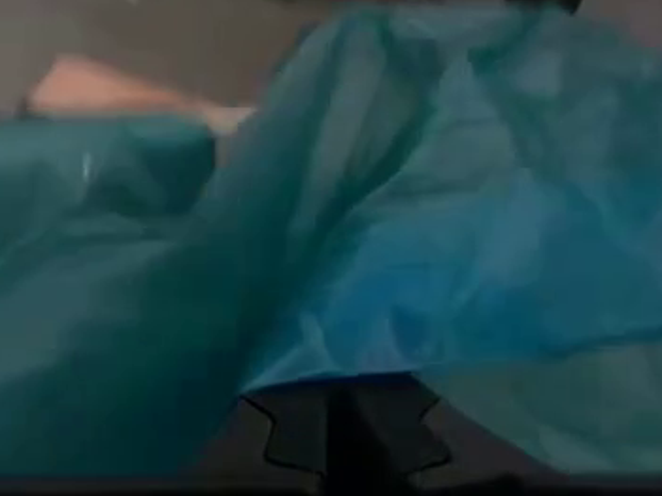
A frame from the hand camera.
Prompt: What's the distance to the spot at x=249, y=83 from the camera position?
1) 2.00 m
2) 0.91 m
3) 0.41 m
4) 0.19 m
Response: 1

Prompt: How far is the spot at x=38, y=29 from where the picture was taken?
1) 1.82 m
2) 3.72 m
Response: 1

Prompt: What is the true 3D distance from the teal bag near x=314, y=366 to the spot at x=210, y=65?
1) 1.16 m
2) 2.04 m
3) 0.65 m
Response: 2

